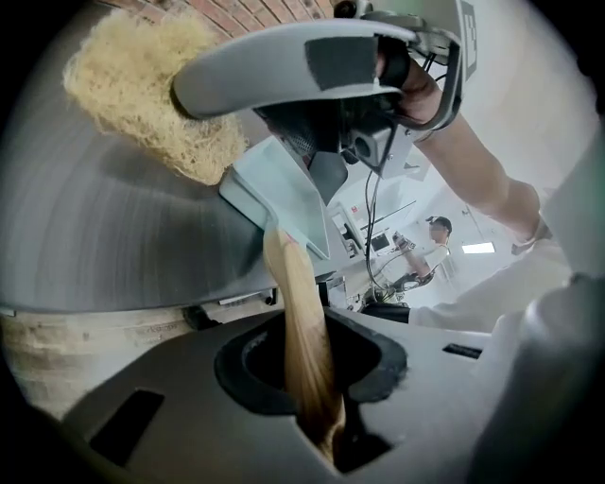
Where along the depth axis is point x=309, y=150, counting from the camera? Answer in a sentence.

Looking through the camera, point x=309, y=150 is about 0.115 m away.

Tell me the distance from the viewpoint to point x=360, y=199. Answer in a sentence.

Point x=360, y=199 lies at roughly 1.389 m from the camera.

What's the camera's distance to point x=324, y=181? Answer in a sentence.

Seen from the camera, point x=324, y=181 lies at a depth of 0.960 m.

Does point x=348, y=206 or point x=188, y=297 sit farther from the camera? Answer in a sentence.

When point x=348, y=206 and point x=188, y=297 are compared by camera distance, the farther is point x=348, y=206.

